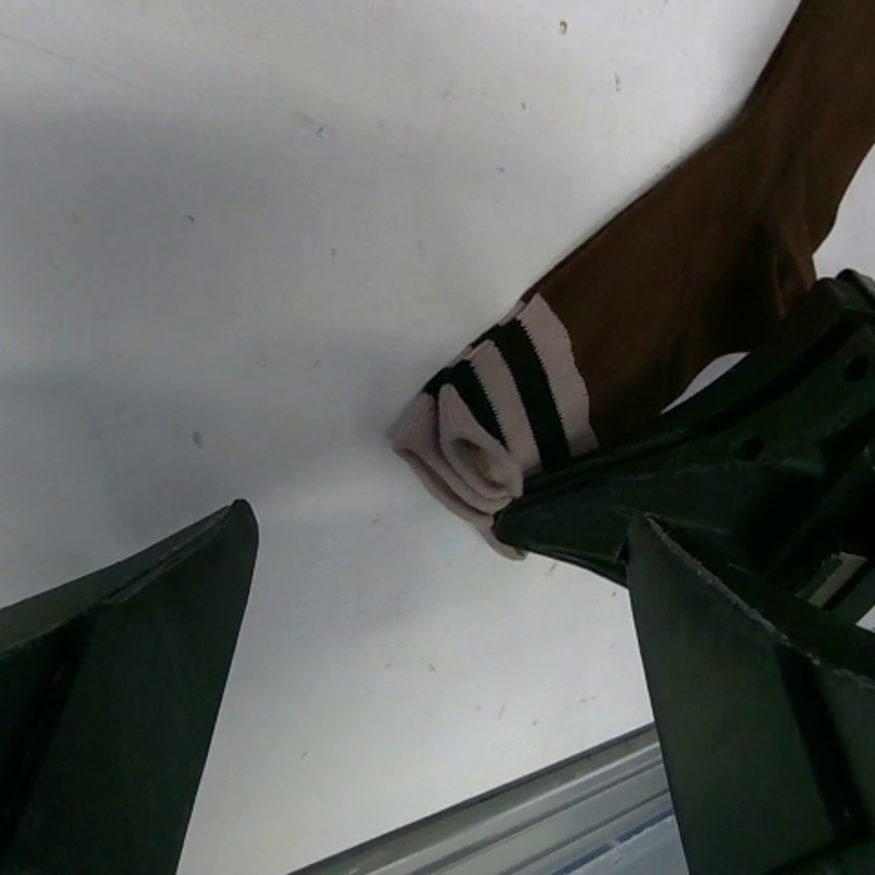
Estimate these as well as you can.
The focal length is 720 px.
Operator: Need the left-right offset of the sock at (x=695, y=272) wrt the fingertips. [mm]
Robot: 84 mm to the right
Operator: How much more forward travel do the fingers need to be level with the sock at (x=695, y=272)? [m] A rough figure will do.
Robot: 0.12 m
